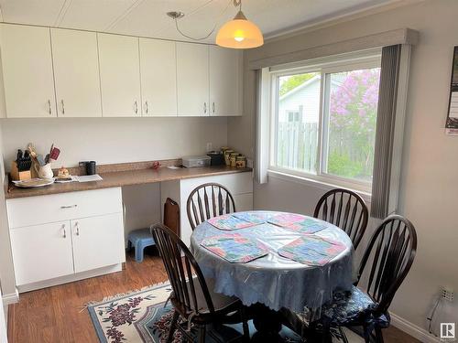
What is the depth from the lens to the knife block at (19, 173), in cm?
296.5
